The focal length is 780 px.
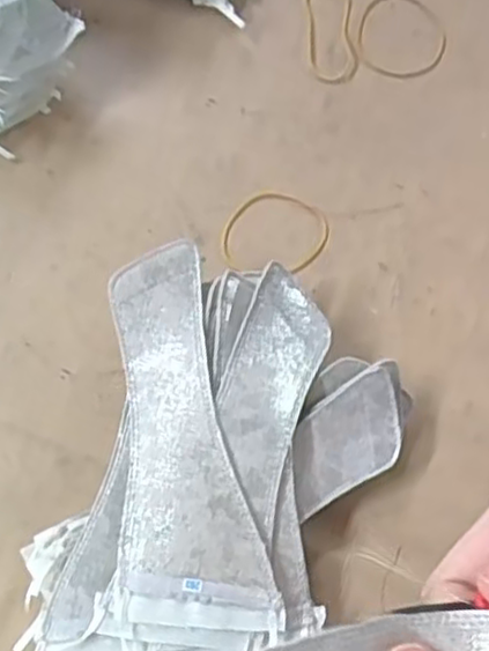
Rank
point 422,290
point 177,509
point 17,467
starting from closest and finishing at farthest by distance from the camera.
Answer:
point 177,509 < point 17,467 < point 422,290

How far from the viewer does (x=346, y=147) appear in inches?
16.27

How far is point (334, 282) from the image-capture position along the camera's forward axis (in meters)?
0.386

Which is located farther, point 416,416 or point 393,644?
point 416,416

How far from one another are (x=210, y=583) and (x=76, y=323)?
0.145 metres

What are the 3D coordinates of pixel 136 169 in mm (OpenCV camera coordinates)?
(-55, -77, 413)

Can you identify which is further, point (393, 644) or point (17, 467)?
point (17, 467)

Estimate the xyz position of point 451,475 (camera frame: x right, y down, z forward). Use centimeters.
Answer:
(9.4, 6.8, 35.1)

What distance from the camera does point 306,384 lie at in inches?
13.20

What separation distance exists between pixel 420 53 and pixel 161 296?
0.198 metres

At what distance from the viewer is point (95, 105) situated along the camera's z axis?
42.3cm

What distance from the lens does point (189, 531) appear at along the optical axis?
11.92 inches

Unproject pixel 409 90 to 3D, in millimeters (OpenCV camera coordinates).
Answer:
(84, -117, 425)

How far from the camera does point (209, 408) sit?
1.053 ft

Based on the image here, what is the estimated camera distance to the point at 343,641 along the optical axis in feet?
0.653

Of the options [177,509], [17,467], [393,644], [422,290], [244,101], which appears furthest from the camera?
[244,101]

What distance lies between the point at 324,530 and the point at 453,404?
84 mm

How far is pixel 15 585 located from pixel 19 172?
0.205 m

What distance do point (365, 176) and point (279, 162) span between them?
44 mm

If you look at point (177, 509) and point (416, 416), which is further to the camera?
point (416, 416)

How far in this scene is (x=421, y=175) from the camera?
40.8 cm

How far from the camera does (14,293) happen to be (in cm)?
38.3

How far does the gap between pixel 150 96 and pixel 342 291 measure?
5.75 inches
